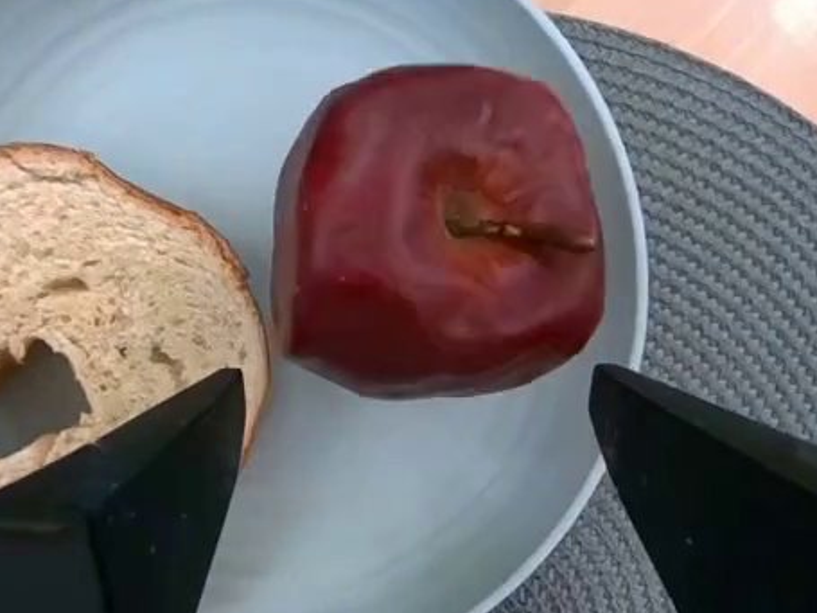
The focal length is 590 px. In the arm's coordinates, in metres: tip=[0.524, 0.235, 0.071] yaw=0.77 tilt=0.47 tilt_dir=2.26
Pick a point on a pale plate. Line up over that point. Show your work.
Pale plate: at (408, 502)
Where the gripper would land: (385, 385)
Offset right in the picture ≈ 0.006 m
Offset up in the picture ≈ -0.031 m
Picture right, in the arm's axes = (cos(yaw), sin(yaw)) = (cos(0.77), sin(0.77)) = (0.718, 0.696)
Picture up, in the arm's axes = (-sin(yaw), cos(yaw)) = (-0.696, 0.718)
Move = offset right × picture right + offset up × picture up = 0.006 × (0.718, 0.696) + (-0.031) × (-0.696, 0.718) = (0.026, -0.018) m
Target = tip + move = (0.524, 0.235) + (0.026, -0.018) = (0.550, 0.217) m
Length of the move = √(0.026² + (-0.018)²) = 0.032 m
Lined up already (within 0.02 m)? 0.032 ≥ 0.02, so no
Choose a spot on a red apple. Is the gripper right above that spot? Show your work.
Red apple: at (437, 259)
Where the gripper would land: (385, 385)
Offset right in the picture ≈ 0.001 m
Offset up in the picture ≈ 0.023 m
Picture right, in the arm's axes = (cos(yaw), sin(yaw)) = (cos(0.77), sin(0.77)) = (0.718, 0.696)
Picture up, in the arm's axes = (-sin(yaw), cos(yaw)) = (-0.696, 0.718)
Move = offset right × picture right + offset up × picture up = 0.001 × (0.718, 0.696) + 0.023 × (-0.696, 0.718) = (-0.015, 0.017) m
Target = tip + move = (0.524, 0.235) + (-0.015, 0.017) = (0.509, 0.252) m
Length of the move = √((-0.015)² + 0.017²) = 0.023 m
Lined up (within 0.02 m)? 0.023 ≥ 0.02, so no
